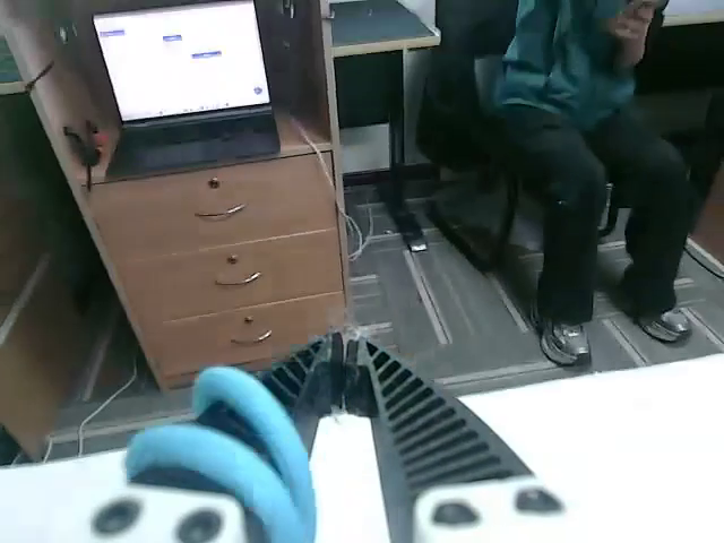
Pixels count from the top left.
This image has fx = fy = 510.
**Question:** How much farther off is the spot at pixel column 57, row 395 than the spot at pixel column 645, row 506 in cm?
**Answer:** 114cm

**Question:** depth from camera for the spot at pixel column 104, row 44
Give it in cm.
**Answer:** 114cm

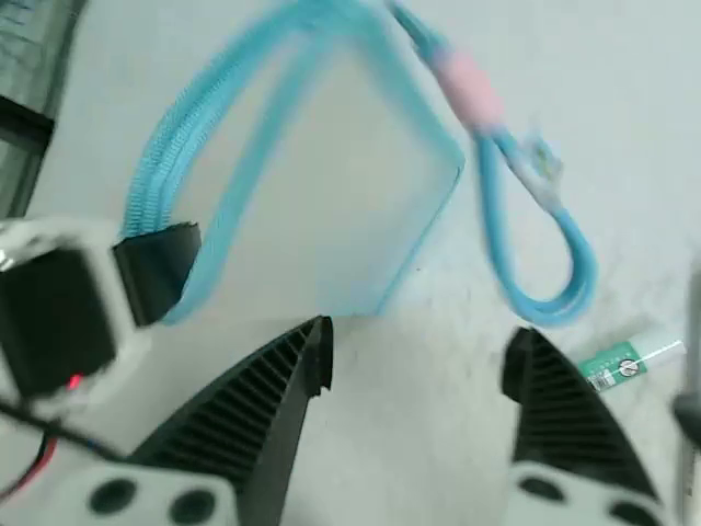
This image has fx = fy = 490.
**Question:** How much farther off is the spot at pixel column 3, row 89 than the spot at pixel column 461, row 298 in cm?
**Answer:** 27cm

**Question:** depth from camera for the spot at pixel column 277, row 352
Give it in cm.
**Answer:** 12cm

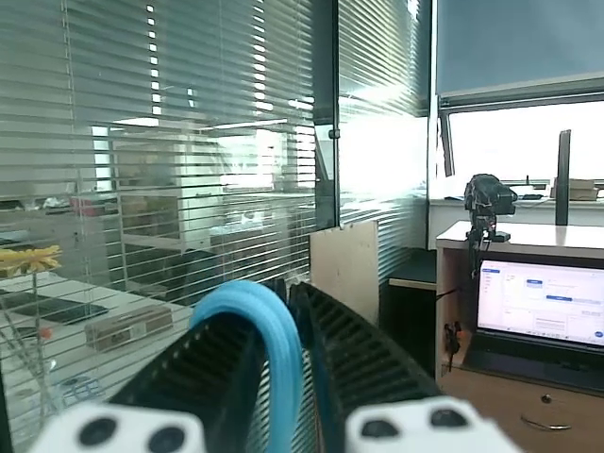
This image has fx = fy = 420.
**Question:** How much farther off is the spot at pixel column 301, row 67 than the spot at pixel column 244, row 173 in cm?
**Answer:** 19cm

**Question:** depth from camera for the spot at pixel column 579, row 121
Give it in cm.
**Answer:** 212cm

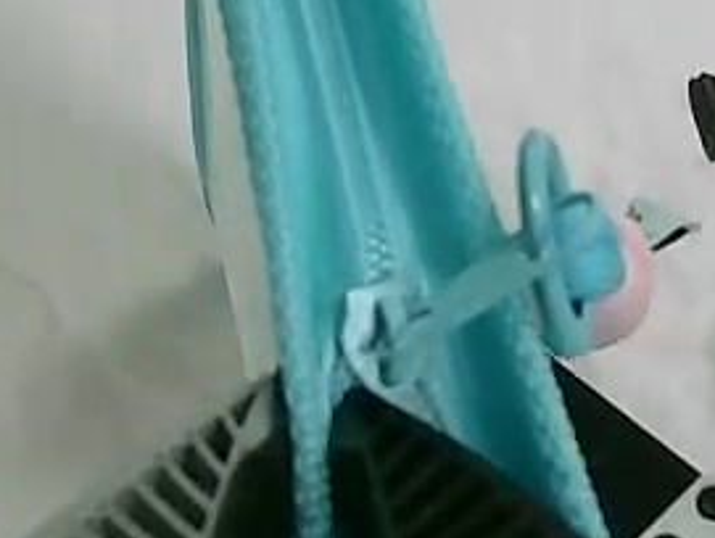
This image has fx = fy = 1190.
**Question:** depth from camera for the spot at pixel column 117, row 22
Give it in cm.
**Answer:** 35cm

